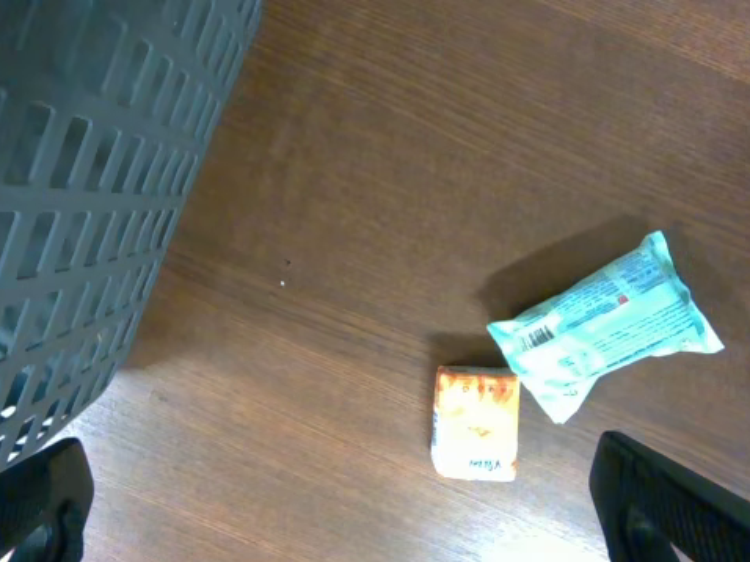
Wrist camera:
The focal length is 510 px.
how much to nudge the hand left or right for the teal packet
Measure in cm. 16.4 cm to the right
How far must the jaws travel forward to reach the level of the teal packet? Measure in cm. 20.2 cm
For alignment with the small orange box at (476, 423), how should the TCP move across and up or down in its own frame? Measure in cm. 8.9 cm to the right, then 16.4 cm down
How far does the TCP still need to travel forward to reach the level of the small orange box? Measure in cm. 19.8 cm
